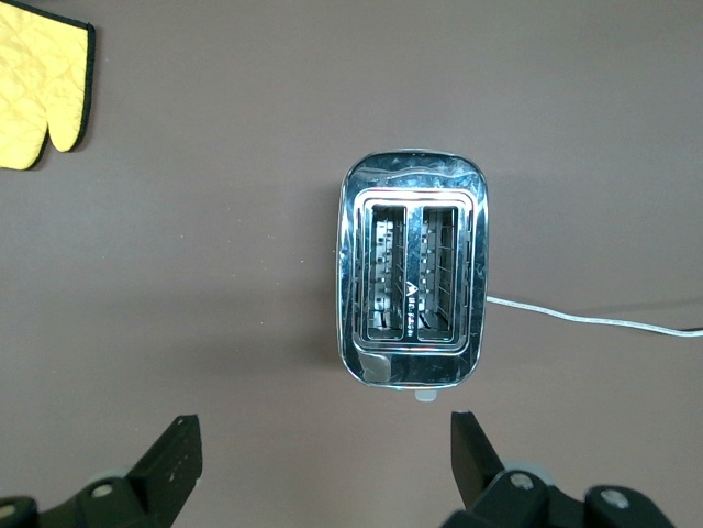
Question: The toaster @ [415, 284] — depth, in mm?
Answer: It's roughly 441 millimetres from the lens.

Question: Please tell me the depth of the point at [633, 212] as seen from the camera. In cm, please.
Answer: Looks like 60.3 centimetres.

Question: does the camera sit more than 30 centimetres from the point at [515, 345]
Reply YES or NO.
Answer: YES

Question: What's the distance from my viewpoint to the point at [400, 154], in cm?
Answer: It's roughly 43.5 centimetres from the lens.

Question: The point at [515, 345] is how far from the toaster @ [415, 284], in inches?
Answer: Roughly 10.6 inches.

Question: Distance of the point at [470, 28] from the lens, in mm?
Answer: The depth is 589 millimetres.

